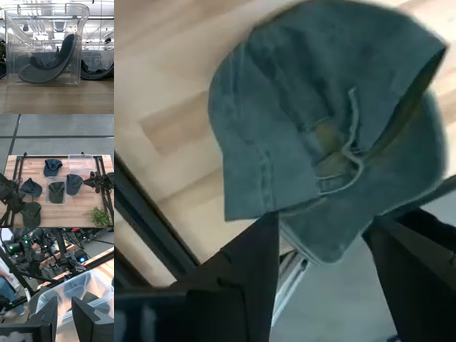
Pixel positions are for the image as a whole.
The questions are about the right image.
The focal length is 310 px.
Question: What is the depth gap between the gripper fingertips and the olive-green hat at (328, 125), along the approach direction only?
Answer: 6.3 in

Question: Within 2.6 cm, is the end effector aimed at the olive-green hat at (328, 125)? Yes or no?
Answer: Yes

